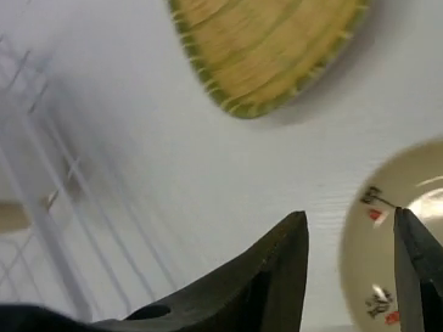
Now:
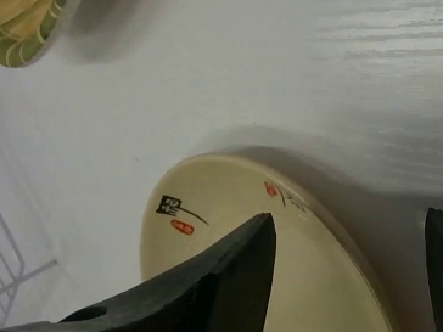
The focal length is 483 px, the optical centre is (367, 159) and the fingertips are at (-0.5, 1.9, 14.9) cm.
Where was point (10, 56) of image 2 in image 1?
[251, 112]
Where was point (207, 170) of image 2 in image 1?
[408, 159]
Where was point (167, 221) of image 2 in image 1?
[365, 210]
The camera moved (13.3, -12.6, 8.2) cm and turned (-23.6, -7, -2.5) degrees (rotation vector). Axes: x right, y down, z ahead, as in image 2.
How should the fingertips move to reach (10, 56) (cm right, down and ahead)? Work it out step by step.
Same point in image 1: (251, 112)
Lens distortion: small
With the camera's turn undone = (251, 112) rotated by (23.6, 7, 2.5) degrees = (308, -111)
Parallax in x = 308 - 10 = 298 px
Pixels from centre = 308 - 367 = -59 px
Depth = (focal length · move right - pixels from centre · move ahead) / parallax = (483 · 13.3 - (-59) · 8.2) / 298 = (6423.9 - (-483.8)) / 298 = 6907.7 / 298 = 23.2 cm
Right of the camera ≈ -17.4 cm
Down from the camera ≈ -5.0 cm
Offset = (right, down, depth) - fingertips = (-17.4, -5.0, 23.2) - (-0.5, 1.9, 14.9) = (-16.9, -6.9, 8.3) cm
Would the fingertips close on that exact spot? no
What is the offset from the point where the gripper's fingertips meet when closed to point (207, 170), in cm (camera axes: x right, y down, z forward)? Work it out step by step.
Same point in image 1: (408, 159)
Lens distortion: small
With the camera's turn undone = (408, 159) rotated by (23.6, 7, 2.5) degrees = (480, -51)
Parallax in x = 480 - 207 = 273 px
Pixels from centre = 480 - 367 = 113 px
Depth = (focal length · move right - pixels from centre · move ahead) / parallax = (483 · 13.3 - 113 · 8.2) / 273 = (6423.9 - 926.6) / 273 = 5497.3 / 273 = 20.1 cm
Right of the camera = (x - centre x) · depth / focal length = (207 - 367) · 20.1 / 483 = -6.7 cm
Down from the camera = (y - centre y) · depth / focal length = (170 - 159) · 20.1 / 483 = 0.5 cm
Offset = (right, down, depth) - fingertips = (-6.7, 0.5, 20.1) - (-0.5, 1.9, 14.9) = (-6.2, -1.4, 5.2) cm
Would the fingertips close on that exact spot? no
